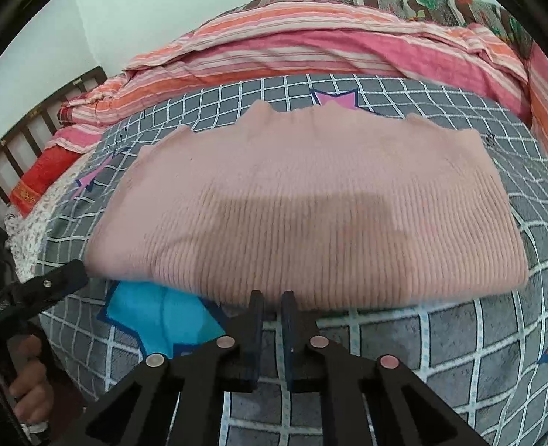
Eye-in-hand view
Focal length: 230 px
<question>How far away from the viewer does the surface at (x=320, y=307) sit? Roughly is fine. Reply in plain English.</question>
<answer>In this image, the depth of the surface at (x=320, y=307) is roughly 111 mm.</answer>
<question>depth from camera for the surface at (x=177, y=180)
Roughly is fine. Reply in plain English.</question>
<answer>Looking through the camera, the surface at (x=177, y=180) is about 180 mm away.</answer>
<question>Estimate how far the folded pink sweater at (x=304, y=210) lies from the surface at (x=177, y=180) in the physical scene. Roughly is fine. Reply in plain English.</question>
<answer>The distance of the surface at (x=177, y=180) from the folded pink sweater at (x=304, y=210) is about 112 mm.</answer>
